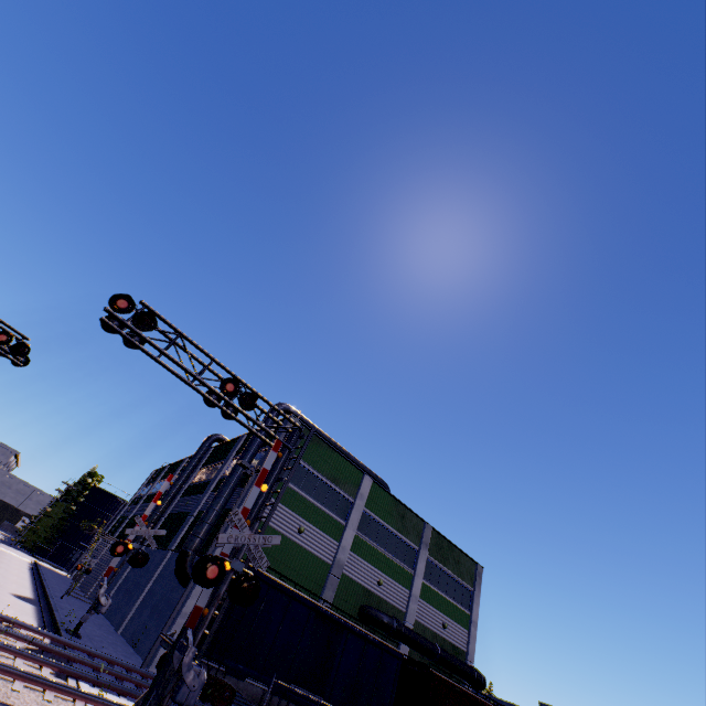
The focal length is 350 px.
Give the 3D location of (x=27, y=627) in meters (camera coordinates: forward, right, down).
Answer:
(13.13, -12.13, 10.20)

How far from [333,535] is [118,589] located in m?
18.4

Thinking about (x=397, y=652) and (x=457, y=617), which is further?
(x=457, y=617)

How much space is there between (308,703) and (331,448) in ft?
47.3

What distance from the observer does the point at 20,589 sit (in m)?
22.5

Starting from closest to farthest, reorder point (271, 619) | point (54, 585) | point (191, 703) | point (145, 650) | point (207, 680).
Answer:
point (191, 703), point (207, 680), point (271, 619), point (145, 650), point (54, 585)

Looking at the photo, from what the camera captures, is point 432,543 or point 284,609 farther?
point 432,543

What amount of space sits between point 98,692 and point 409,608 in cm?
2326

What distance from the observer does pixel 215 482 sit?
2866 centimetres

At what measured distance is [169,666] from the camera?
9.18 metres

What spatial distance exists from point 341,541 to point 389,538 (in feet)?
17.3

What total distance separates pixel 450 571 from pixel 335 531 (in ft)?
44.1

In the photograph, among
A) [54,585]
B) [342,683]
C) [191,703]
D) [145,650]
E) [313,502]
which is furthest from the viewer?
[54,585]

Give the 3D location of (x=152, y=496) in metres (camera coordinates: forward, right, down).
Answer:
(42.53, -24.12, 17.34)

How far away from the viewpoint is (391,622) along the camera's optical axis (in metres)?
24.1

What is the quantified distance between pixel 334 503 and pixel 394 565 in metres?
7.33

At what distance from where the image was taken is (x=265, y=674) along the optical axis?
1520 cm

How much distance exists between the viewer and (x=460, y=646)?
2939 centimetres

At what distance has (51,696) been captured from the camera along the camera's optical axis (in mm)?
8711

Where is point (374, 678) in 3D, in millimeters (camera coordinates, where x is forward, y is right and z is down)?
(18281, 1114, 16882)

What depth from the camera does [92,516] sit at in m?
62.2

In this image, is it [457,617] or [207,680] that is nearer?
[207,680]

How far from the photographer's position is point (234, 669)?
14.5 meters
